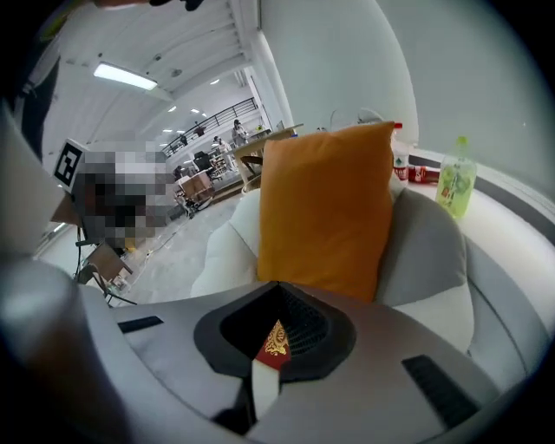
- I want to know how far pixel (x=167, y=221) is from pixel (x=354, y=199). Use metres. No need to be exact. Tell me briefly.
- Roughly 5.0 metres in a straight line.
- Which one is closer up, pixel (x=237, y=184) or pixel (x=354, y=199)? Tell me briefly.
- Going with pixel (x=354, y=199).
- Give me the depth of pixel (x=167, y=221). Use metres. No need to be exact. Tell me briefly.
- Somewhere near 3.5 metres.
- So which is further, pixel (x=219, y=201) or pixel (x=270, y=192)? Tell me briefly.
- pixel (x=219, y=201)
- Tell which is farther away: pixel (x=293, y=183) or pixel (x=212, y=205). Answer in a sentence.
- Pixel (x=212, y=205) is further away.
